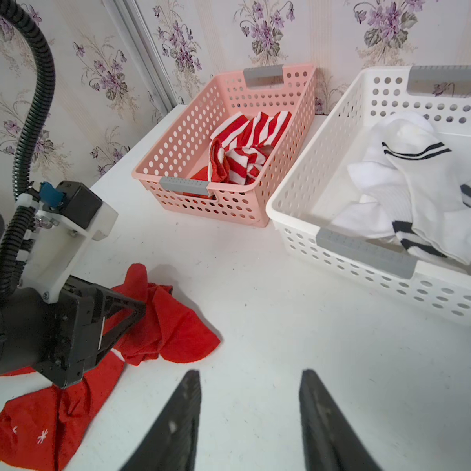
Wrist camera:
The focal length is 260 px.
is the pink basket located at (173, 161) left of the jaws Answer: Yes
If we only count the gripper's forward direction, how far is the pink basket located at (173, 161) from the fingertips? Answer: 40.3cm
